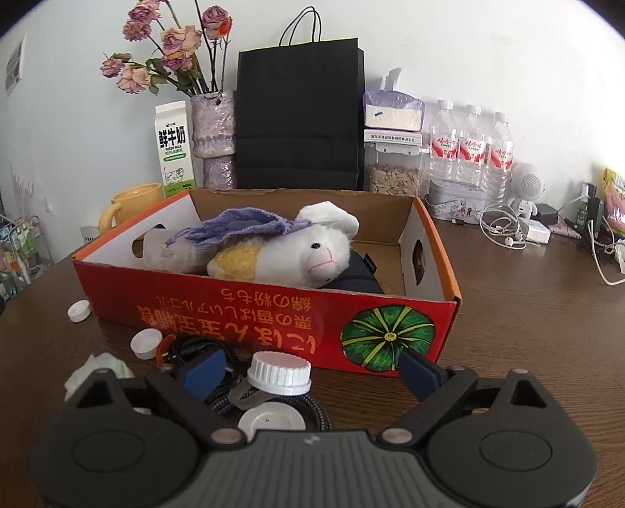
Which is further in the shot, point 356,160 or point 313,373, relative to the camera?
point 356,160

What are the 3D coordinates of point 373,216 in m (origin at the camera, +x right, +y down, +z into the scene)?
(0.076, -0.084, 0.359)

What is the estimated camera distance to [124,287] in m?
0.200

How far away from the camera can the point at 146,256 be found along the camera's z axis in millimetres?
258

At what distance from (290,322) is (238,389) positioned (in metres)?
0.054

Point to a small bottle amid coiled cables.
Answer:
[219,394]

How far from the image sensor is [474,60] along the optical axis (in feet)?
1.306

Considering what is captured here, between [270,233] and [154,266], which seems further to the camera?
[154,266]

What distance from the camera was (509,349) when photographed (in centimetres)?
20.8

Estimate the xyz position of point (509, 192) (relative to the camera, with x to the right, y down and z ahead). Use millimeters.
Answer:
(416, -189, 494)

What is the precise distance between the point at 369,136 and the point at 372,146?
0.114 feet

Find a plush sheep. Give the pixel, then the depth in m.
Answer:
(296, 254), 0.216 m

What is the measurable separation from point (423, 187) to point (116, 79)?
38.65 inches

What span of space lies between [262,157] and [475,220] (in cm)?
42.6

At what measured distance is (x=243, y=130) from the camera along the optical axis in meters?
0.522

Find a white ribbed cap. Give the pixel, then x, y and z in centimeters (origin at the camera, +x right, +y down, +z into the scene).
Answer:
(280, 371), at (-1.8, 4.8, 15.1)

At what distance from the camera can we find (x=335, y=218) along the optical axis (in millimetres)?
246

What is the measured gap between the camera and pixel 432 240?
0.761 ft

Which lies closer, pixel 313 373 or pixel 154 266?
pixel 313 373

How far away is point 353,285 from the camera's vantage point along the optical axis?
23.1 cm
